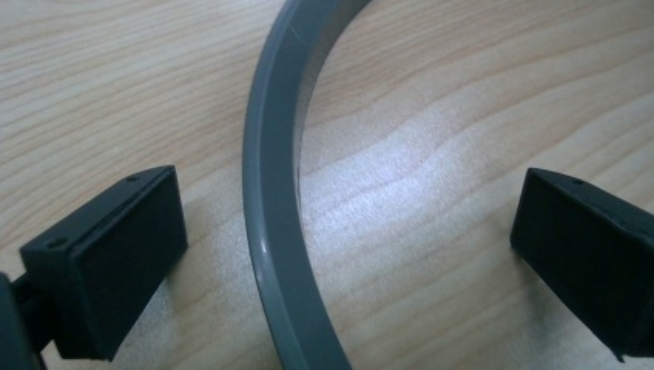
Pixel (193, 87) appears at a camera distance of 115 millimeters.
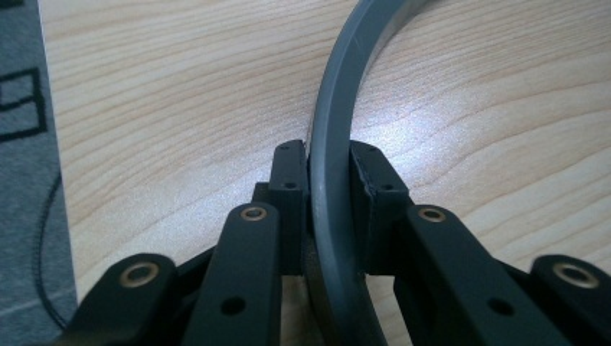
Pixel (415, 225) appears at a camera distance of 68 millimeters.
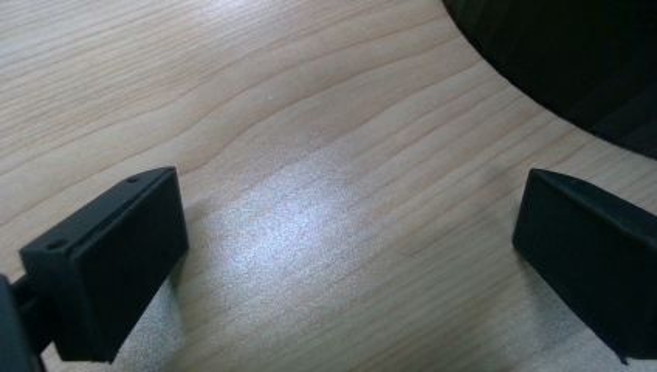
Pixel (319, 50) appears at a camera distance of 124 millimeters.
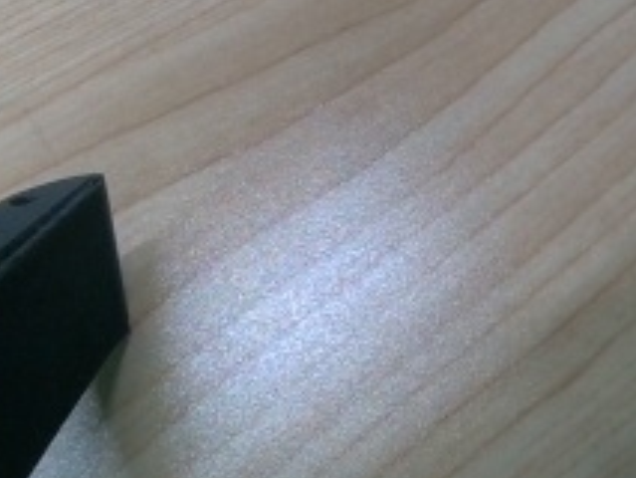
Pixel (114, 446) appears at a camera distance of 94 millimeters.
